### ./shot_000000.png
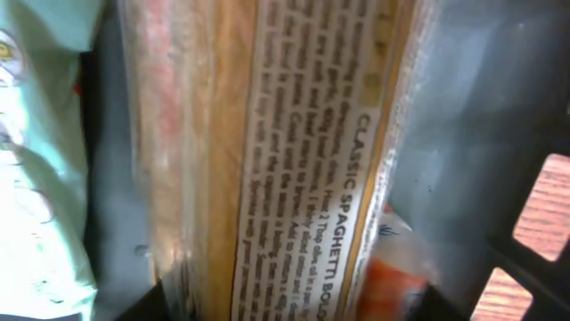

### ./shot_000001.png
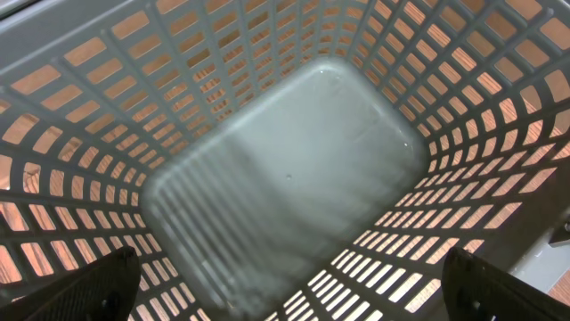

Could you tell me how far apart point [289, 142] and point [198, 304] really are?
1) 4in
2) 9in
2
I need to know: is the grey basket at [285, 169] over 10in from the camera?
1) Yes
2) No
1
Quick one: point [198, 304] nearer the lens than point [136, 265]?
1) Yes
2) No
2
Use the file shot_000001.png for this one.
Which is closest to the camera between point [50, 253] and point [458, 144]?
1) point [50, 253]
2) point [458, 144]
1
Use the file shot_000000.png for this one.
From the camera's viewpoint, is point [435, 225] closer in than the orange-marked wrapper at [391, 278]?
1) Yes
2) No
2
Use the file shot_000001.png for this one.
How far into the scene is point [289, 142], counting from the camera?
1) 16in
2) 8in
1
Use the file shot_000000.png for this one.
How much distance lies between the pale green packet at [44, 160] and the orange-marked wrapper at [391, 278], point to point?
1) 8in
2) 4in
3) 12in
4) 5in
2
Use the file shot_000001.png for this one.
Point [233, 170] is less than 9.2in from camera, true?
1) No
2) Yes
1
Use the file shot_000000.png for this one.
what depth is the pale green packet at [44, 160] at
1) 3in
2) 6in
1
